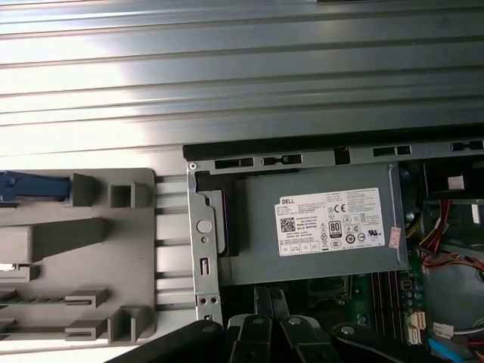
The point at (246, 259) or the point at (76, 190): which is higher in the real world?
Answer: It's the point at (246, 259).
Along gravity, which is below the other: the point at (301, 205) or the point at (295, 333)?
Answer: It's the point at (301, 205).
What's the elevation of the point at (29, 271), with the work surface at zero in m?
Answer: Its height is 0.017m.
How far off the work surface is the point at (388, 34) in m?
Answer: It's 0.000m up.
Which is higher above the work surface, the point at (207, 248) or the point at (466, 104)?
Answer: It's the point at (207, 248).
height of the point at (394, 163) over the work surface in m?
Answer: It's 0.155m up.
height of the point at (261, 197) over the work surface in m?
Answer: It's 0.156m up.
